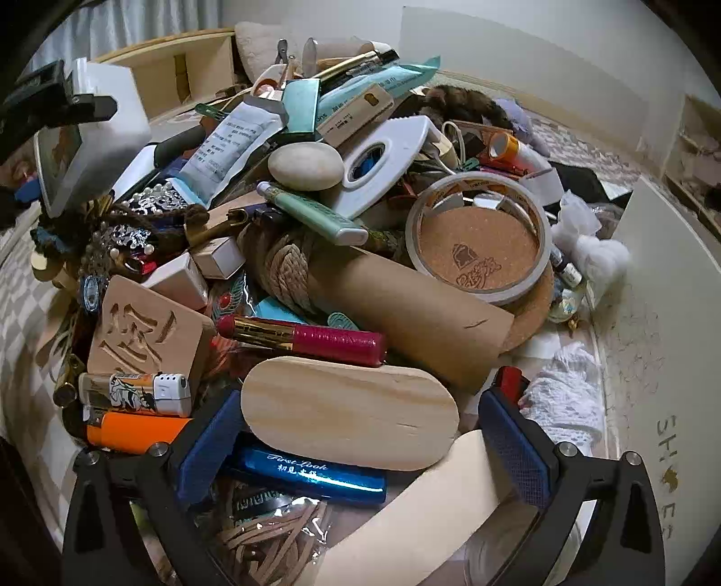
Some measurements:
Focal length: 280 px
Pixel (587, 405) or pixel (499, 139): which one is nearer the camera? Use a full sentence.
Of pixel (587, 405) and pixel (499, 139), nearest the camera position is pixel (587, 405).
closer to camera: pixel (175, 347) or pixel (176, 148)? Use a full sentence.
Between pixel (175, 347) and pixel (176, 148), the one that comes first in depth is pixel (175, 347).
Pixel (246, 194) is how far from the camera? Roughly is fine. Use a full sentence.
As far as I can tell, pixel (246, 194) is 164 mm from the camera.
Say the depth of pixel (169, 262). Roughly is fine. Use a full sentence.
From the viewpoint of this photo, pixel (169, 262) is 140 mm away.
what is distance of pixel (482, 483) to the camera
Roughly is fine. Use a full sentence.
The camera is separated from pixel (482, 483) by 87 mm.
